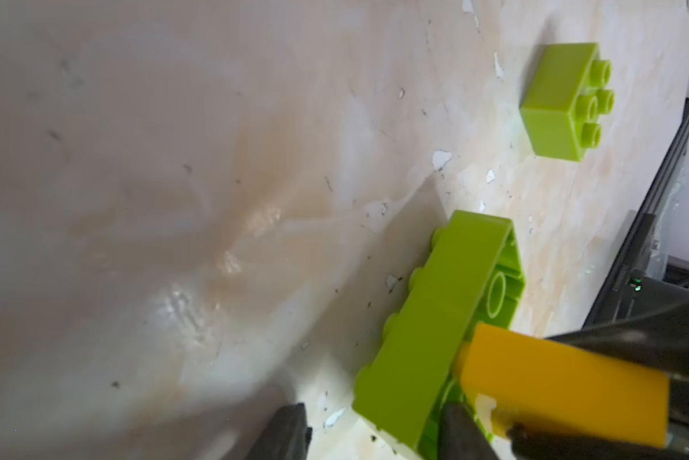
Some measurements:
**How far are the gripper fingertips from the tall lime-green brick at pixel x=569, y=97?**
Approx. 124 millimetres

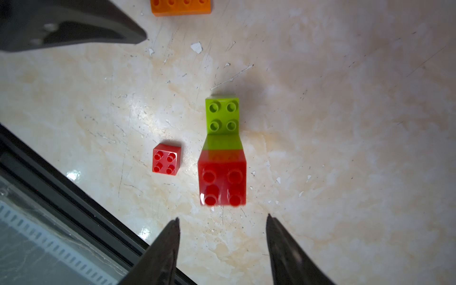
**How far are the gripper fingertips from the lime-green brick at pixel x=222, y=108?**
Approx. 94 millimetres

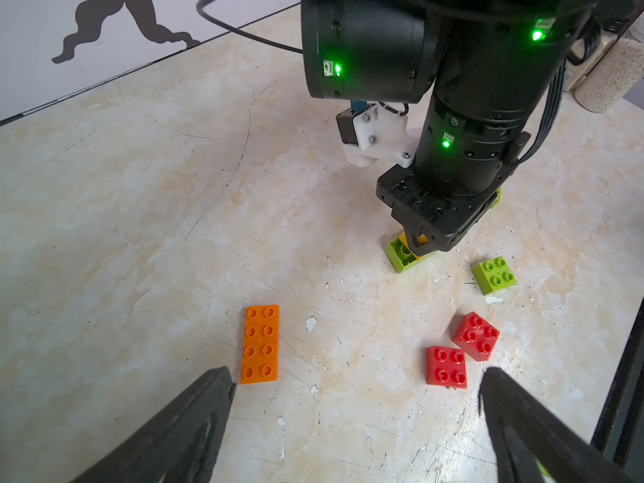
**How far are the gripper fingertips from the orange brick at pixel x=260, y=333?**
Approx. 187 millimetres

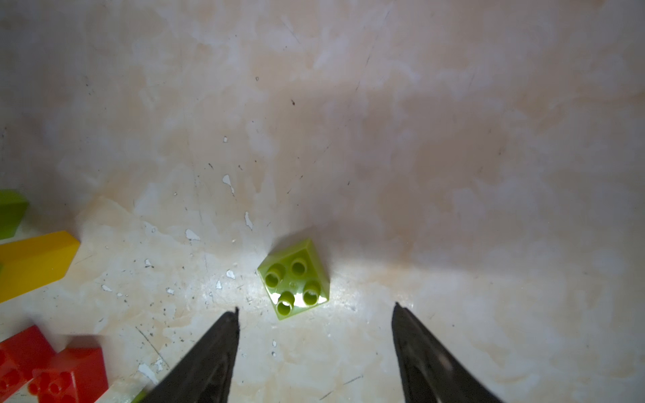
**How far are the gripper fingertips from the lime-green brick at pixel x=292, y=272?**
Approx. 32 millimetres

